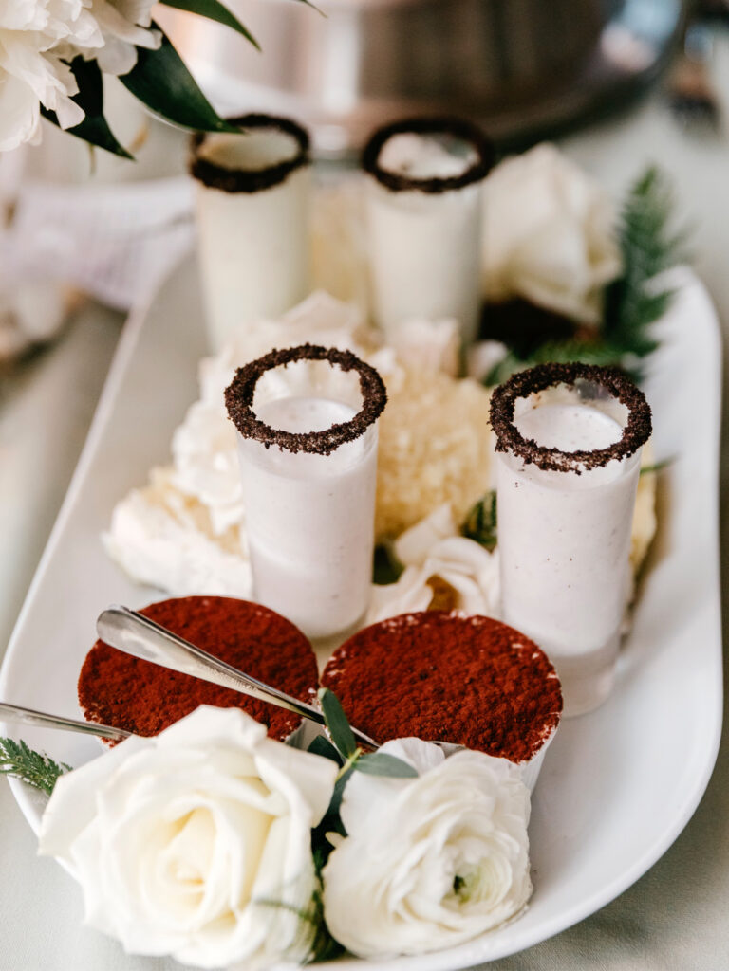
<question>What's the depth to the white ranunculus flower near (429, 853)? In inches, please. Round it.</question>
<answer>The camera is 15 inches from the white ranunculus flower near (429, 853).</answer>
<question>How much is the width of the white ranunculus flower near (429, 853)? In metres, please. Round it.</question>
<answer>About 0.06 metres.</answer>
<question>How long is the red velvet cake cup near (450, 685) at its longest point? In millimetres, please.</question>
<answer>Roughly 61 millimetres at its longest.</answer>
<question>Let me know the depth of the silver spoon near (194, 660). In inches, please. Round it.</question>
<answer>Depth: 17 inches.</answer>
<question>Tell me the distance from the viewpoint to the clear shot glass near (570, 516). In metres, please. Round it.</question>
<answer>Around 0.43 metres.</answer>
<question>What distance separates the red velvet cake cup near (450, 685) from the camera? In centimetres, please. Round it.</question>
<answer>The camera is 43 centimetres from the red velvet cake cup near (450, 685).</answer>
